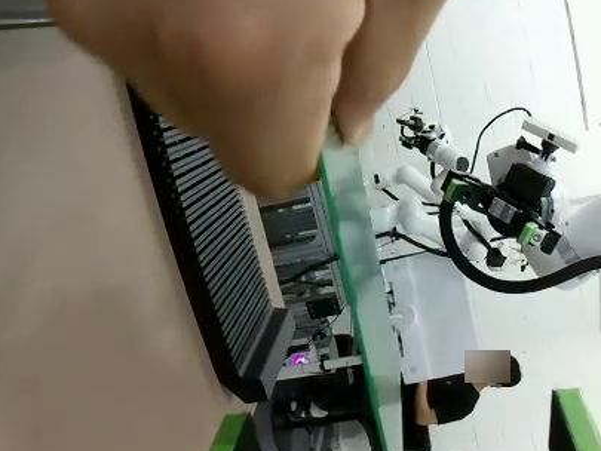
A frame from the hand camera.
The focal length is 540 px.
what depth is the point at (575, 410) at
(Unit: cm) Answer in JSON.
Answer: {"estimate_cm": 11.1}
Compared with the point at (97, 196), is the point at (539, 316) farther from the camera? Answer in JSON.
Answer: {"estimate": true}
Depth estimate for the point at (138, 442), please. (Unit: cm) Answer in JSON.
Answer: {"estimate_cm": 38.9}
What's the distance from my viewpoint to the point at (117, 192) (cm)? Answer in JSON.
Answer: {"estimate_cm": 44.2}
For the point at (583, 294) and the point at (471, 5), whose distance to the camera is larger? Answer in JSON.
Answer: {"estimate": "point at (583, 294)"}
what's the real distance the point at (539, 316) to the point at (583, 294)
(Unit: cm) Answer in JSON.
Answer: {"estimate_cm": 48.6}
